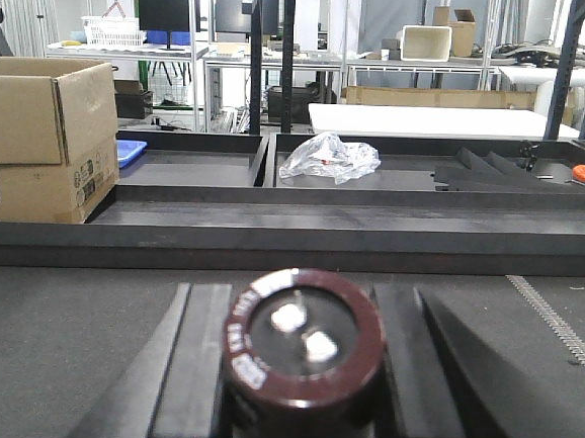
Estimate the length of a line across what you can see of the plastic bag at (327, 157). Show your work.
Physical size ≈ 26.9 cm
Opposite edges: (291, 153), (379, 163)
Size in pixels = sqrt((379 - 291)^2 + (163 - 153)^2) = 89 px
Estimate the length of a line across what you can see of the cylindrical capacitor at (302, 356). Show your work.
Physical size ≈ 2.5 cm
Opposite edges: (224, 356), (383, 356)
Size in pixels = 383 - 224 = 159 px
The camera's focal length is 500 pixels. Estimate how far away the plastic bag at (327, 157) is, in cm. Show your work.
Distance from the camera = focal length * physical size / size in pixels = 500 * 26.9 / 89 = 151.1 cm
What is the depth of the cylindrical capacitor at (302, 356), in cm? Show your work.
Distance from the camera = focal length * physical size / size in pixels = 500 * 2.5 / 159 = 7.9 cm
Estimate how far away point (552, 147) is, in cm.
173.3
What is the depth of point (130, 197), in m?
1.040
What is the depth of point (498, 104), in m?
3.327
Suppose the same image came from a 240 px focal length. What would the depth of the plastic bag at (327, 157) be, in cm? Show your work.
Distance from the camera = focal length * physical size / size in pixels = 240 * 26.9 / 89 = 72.5 cm
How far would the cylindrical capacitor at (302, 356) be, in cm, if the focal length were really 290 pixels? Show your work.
Distance from the camera = focal length * physical size / size in pixels = 290 * 2.5 / 159 = 4.6 cm
